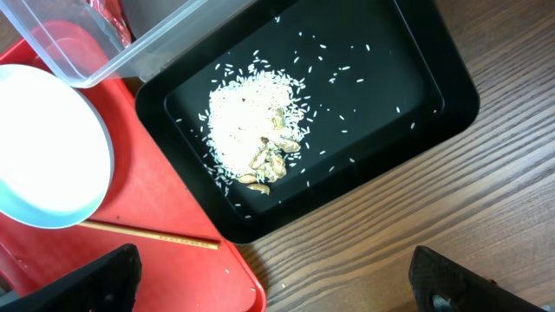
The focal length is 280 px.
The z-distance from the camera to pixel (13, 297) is 14.9 in.
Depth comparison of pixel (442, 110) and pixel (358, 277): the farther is pixel (358, 277).
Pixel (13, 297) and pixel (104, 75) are 15.3 in apart.
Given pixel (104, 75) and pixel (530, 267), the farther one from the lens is pixel (530, 267).
